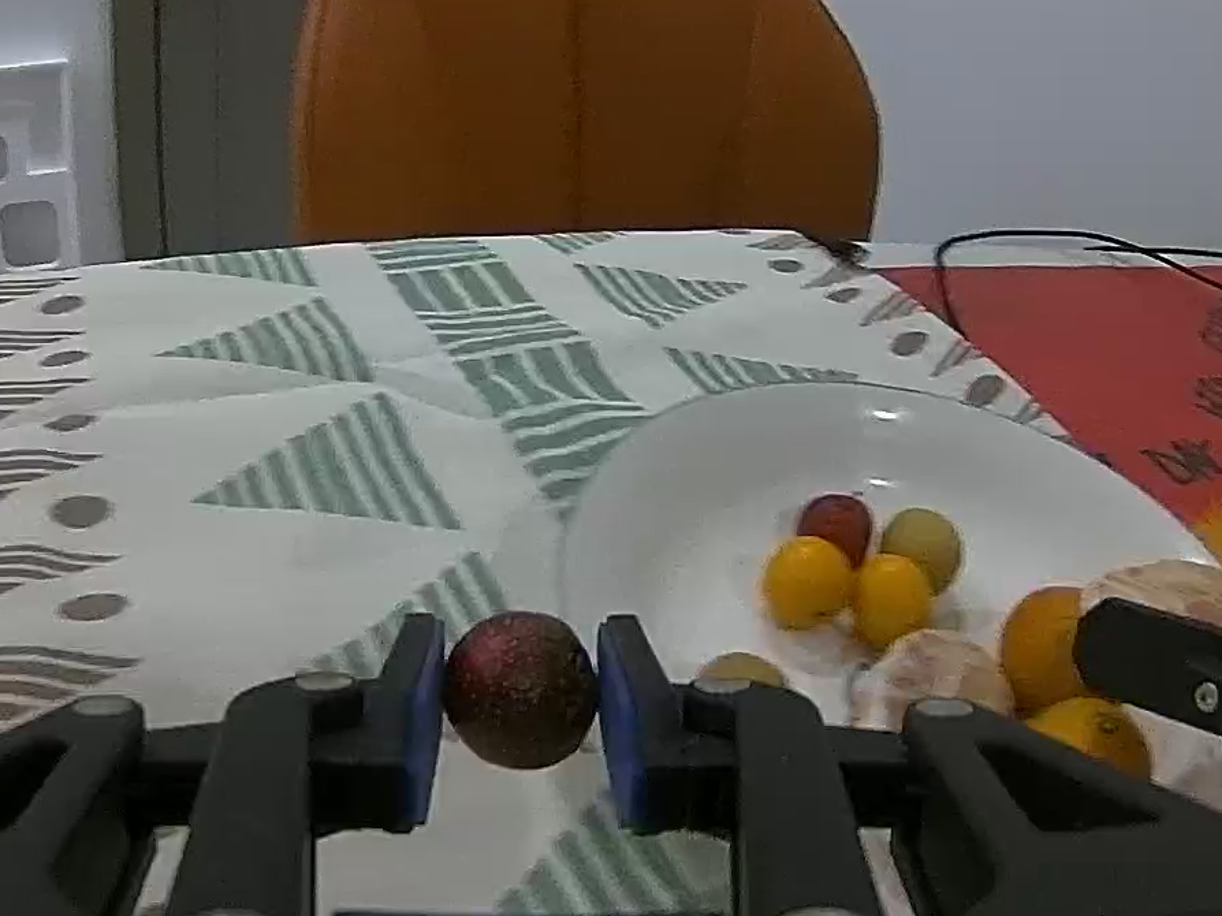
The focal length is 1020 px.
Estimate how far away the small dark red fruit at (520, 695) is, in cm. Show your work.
Real size: about 2.1 cm
Edges: (520, 611), (520, 769)
Apparent size = 769 - 611 = 158 px
Depth = focal length * real size / apparent size = 1020 * 2.1 / 158 = 13.6 cm
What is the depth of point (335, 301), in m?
0.414
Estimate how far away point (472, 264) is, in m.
0.456
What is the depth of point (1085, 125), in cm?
88.8
